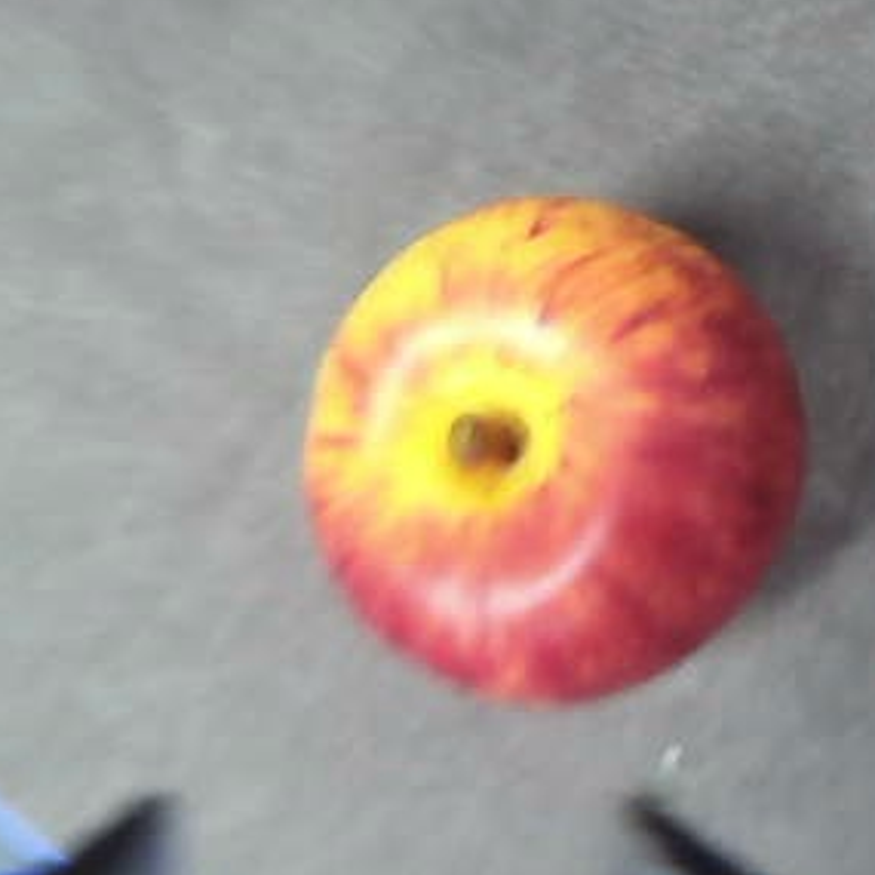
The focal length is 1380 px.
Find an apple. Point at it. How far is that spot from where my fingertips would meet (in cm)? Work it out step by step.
Where the fingertips would meet: at (401, 827), depth ≈ 13.4 cm
Apple: at (557, 440), depth ≈ 18.9 cm
Ahead = object depth - fingertip depth = 18.9 - 13.4 = 5.5 cm
Right of the fingertips ≈ 2.1 cm
Down from the fingertips ≈ -4.2 cm
Distance = √(ahead² + right² + down²) = √(5.5² + 2.1² + (-4.2)²) = 7.2 cm
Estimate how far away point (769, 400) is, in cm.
19.1
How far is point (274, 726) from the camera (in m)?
0.272
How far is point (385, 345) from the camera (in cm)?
20.0
